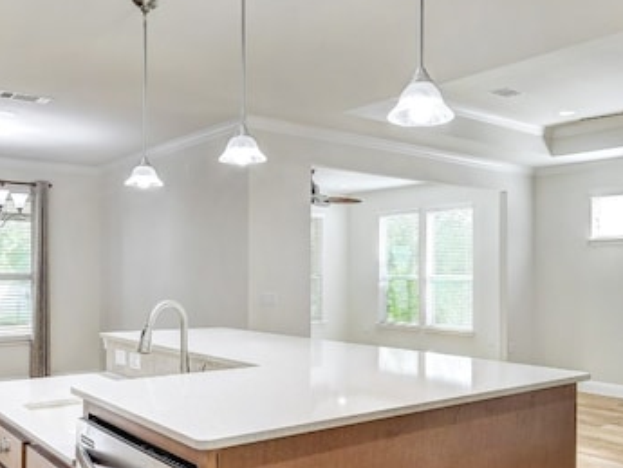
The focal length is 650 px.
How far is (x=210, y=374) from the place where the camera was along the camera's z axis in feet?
6.83

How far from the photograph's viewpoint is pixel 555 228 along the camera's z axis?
294 inches

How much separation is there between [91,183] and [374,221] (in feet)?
12.8

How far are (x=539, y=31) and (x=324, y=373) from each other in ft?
7.30

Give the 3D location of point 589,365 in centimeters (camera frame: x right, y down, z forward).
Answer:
(309, 146, 704)

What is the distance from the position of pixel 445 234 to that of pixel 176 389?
23.1ft

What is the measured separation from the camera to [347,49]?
3.72 meters

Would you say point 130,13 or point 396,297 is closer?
point 130,13

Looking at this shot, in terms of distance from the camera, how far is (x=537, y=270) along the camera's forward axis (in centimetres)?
763

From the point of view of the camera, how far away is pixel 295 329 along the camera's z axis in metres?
5.54

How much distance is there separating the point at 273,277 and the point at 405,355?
3009mm

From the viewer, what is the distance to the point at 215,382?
1.96 metres

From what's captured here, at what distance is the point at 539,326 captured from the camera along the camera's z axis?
7.58 metres

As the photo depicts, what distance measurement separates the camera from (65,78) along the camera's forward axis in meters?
4.36

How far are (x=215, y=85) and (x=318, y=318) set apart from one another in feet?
18.8

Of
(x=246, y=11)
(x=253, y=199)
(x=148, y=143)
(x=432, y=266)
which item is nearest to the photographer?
(x=246, y=11)

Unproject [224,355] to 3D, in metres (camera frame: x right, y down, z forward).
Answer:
(-0.37, 0.52, 2.80)

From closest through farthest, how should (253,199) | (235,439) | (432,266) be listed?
(235,439) < (253,199) < (432,266)

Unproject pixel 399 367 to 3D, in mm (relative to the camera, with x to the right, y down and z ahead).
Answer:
(301, 454, 2180)

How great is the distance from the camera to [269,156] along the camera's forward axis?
546cm

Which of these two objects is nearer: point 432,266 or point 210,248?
point 210,248

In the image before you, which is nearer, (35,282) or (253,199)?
(253,199)

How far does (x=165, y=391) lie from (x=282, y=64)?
265 centimetres
